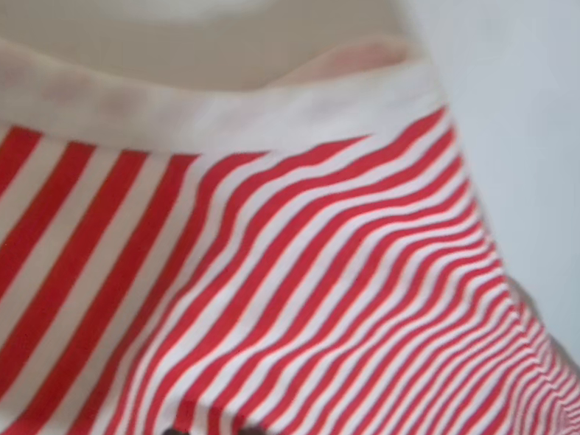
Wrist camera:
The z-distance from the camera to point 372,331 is 0.158 m.
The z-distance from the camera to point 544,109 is 0.179 m.
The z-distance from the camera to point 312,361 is 0.148 m.
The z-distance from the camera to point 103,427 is 0.110 m.
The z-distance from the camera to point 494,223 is 0.183 m.
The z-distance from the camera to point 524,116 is 0.173 m.
